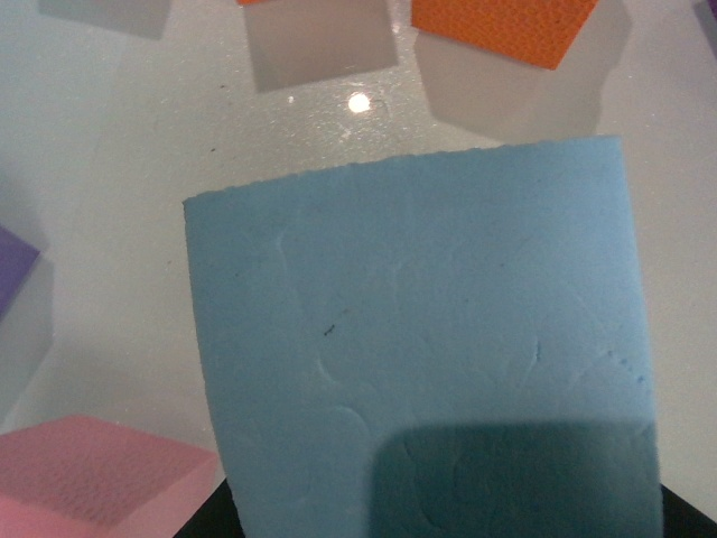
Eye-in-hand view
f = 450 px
1. How far from the camera would you say point 10,218 is?
19.3 cm
2. How far from the camera would you say point 128,275 is?
18.5 cm
3. Who's farther from the camera here, point 527,192 or point 16,159?
Point 16,159
4. Which sits in front relative to the camera, point 296,304 or point 164,202?
Point 296,304
5. Q: distance between point 16,159 and point 128,275?
7.7 cm
6. How far does point 85,442 lie from the point of view of this shot?
14.8 cm
7. Using depth, how far is point 296,304 from point 164,202?
15.3 cm
8. Straight-line distance, point 85,442 to point 527,192?
16.0 cm
